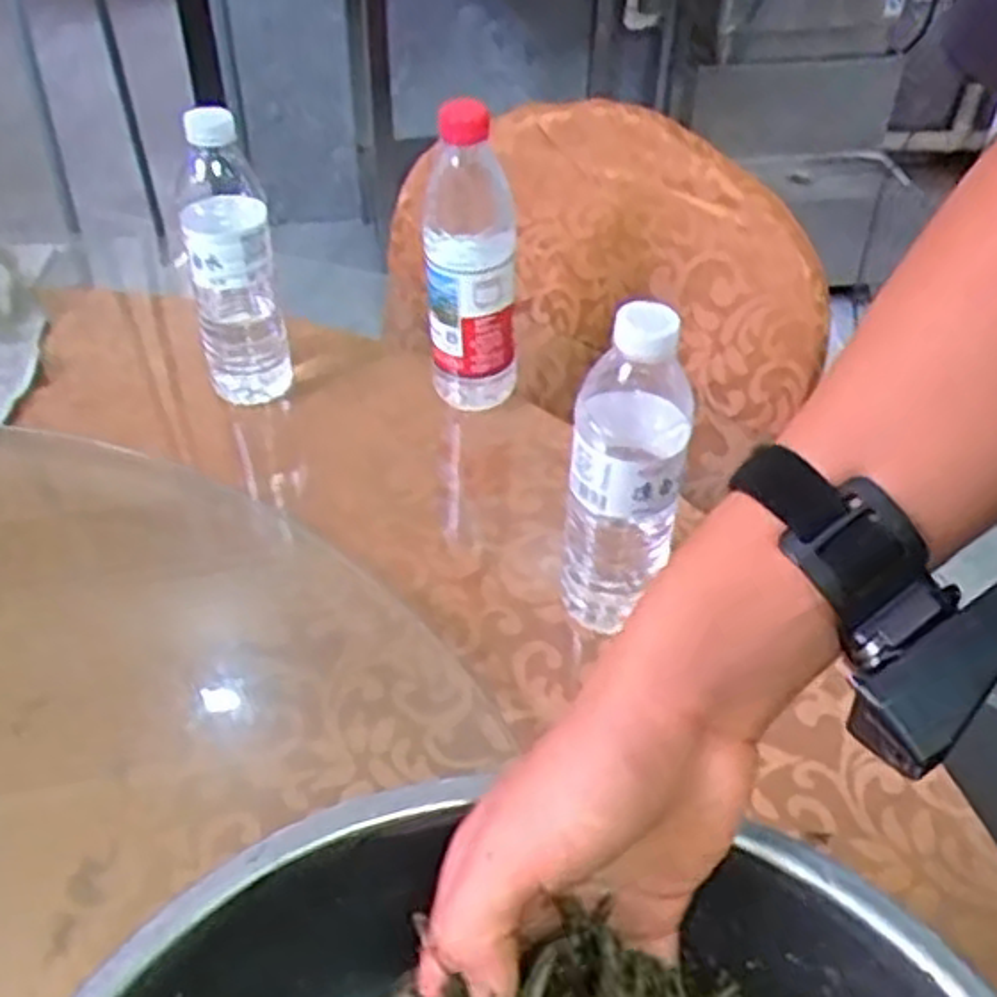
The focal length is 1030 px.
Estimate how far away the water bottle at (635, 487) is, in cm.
58.2
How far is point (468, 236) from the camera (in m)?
0.69
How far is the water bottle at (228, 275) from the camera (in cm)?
74.4
